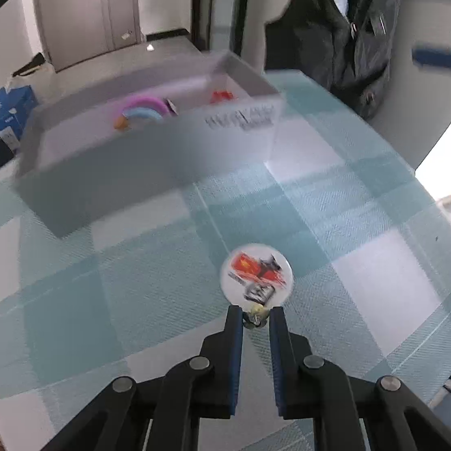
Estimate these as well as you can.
Does the part of the grey box seen at (x=81, y=170) fall inside the right half of the frame?
No
If air were blown at the grey box seen at (x=81, y=170) from the photo's middle outward, which way would the grey box seen at (x=81, y=170) be pushed, left or right?
Left
